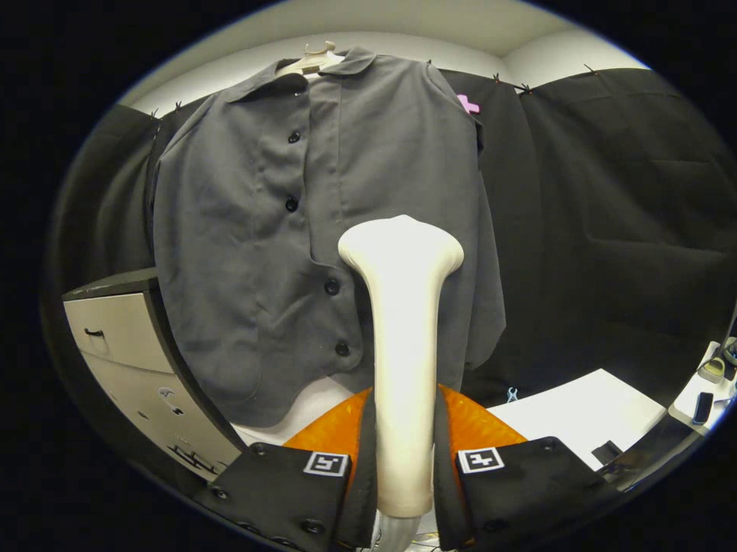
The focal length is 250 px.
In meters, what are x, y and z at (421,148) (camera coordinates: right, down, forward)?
(0.055, -0.171, 0.252)

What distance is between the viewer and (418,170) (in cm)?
25.4

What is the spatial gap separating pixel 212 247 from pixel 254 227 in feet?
0.20

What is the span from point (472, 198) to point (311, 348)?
261mm

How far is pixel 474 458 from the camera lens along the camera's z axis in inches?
2.18

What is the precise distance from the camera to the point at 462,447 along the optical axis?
69 millimetres

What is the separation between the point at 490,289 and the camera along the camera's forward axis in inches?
11.98

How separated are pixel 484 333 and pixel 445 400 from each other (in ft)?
0.83

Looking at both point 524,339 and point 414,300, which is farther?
point 524,339

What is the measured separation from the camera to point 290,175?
247mm

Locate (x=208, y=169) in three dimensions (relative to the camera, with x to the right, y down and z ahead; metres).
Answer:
(-0.213, -0.158, 0.248)

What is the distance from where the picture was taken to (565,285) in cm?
84.5

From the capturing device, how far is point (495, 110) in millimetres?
790

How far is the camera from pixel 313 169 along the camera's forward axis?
0.823ft

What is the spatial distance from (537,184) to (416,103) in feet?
3.08

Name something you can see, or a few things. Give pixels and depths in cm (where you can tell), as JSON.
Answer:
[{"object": "cream garment steamer", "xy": [401, 322], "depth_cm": 13.7}, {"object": "pale drawer cabinet", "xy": [129, 353]}, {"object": "grey button-up shirt", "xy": [275, 230], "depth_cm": 25.8}, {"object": "pale hanger", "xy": [313, 60]}, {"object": "white tabletop", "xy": [582, 418]}]

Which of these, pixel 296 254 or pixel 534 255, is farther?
pixel 534 255

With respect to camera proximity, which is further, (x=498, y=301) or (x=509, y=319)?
(x=509, y=319)
